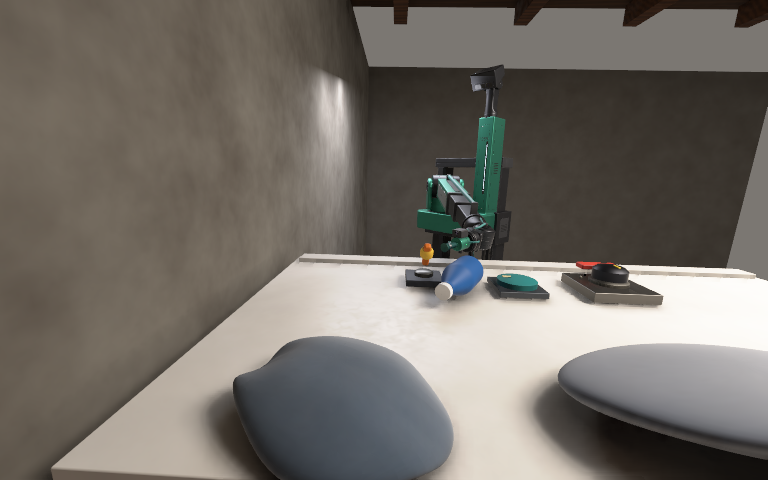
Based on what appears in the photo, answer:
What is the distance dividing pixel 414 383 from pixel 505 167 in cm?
147.3

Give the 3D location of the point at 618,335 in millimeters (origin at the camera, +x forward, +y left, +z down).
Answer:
(620, -456, 186)

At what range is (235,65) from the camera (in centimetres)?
76.6

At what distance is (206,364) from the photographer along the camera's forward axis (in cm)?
49.4

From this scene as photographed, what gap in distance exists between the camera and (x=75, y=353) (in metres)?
0.402

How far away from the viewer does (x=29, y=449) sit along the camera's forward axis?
35.4 centimetres

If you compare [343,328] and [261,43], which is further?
[261,43]

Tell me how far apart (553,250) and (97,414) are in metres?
4.665

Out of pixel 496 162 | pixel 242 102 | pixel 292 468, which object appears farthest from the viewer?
pixel 496 162

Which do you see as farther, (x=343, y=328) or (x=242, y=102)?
(x=242, y=102)

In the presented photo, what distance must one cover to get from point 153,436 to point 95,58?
0.476 meters

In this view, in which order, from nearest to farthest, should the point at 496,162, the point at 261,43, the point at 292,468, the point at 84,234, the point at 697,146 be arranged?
the point at 292,468
the point at 84,234
the point at 261,43
the point at 496,162
the point at 697,146

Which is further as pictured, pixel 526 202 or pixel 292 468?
pixel 526 202

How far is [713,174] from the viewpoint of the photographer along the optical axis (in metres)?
3.986

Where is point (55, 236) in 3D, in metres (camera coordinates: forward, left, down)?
(0.374, 0.385, -0.004)

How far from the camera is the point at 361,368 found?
383 mm

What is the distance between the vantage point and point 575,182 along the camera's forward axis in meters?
4.077

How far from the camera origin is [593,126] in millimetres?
3932

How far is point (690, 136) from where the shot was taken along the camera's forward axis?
3.908m

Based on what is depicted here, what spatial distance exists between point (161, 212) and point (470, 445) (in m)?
0.580

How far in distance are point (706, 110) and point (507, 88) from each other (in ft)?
7.869

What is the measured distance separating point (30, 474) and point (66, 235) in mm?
269

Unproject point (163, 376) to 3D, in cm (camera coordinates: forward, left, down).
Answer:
(46.3, 32.0, 19.8)
